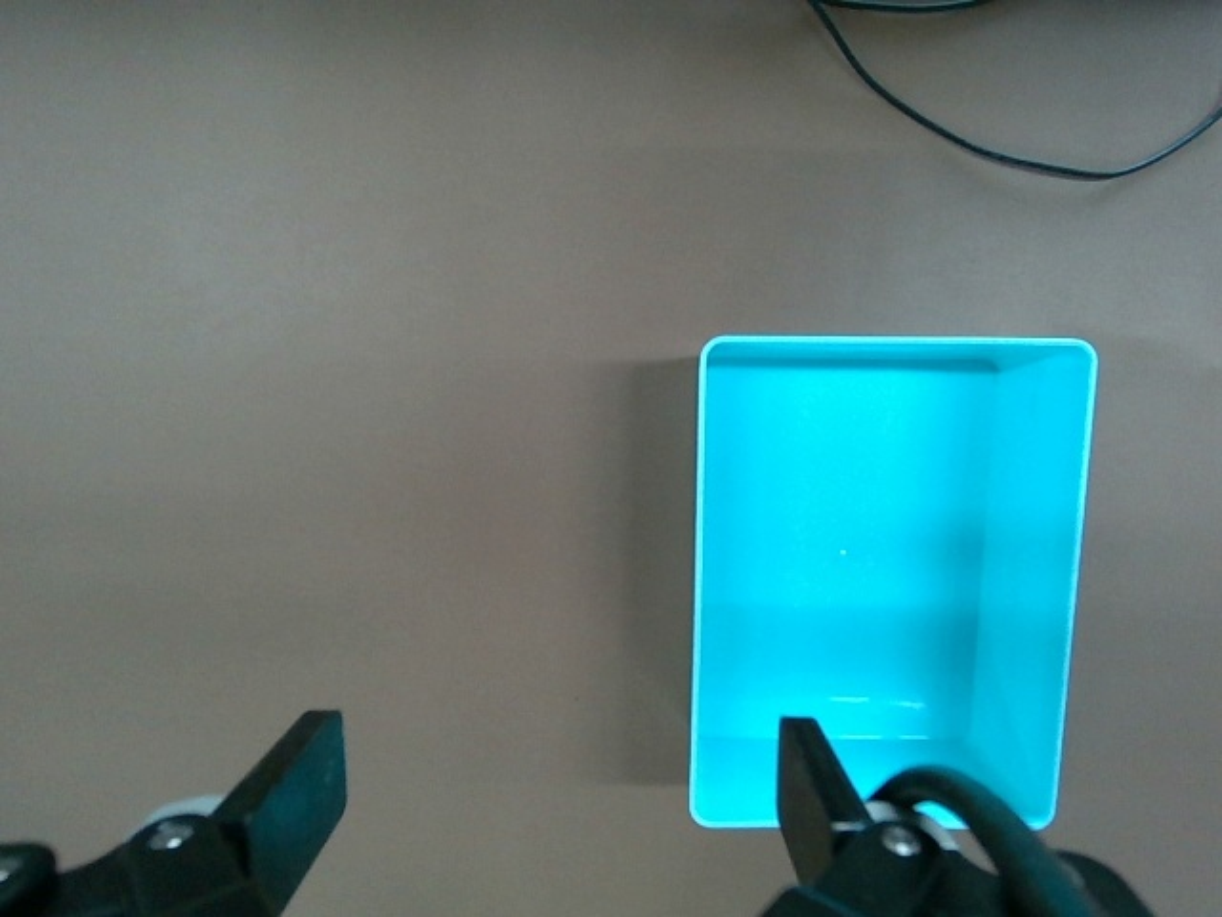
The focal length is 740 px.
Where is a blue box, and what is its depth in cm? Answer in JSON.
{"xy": [892, 482], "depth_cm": 55.4}
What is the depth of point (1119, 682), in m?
0.573
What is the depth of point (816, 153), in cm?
52.7
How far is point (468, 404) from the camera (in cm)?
55.2
